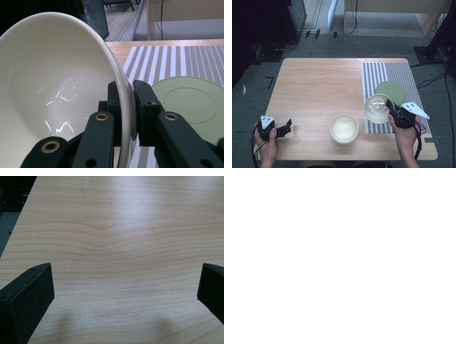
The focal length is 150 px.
The scene depth at the spot at pixel column 173, row 46 is 43.4 cm.
The scene depth at the cream bowl @ column 47, row 94 is 17.3 cm.
The scene depth at the green plate @ column 199, row 105 is 25.7 cm.
The scene depth at the spot at pixel column 170, row 103 is 27.2 cm.
The scene depth at the spot at pixel column 34, row 99 is 17.1 cm.
The scene depth at the spot at pixel column 158, row 83 is 31.8 cm.
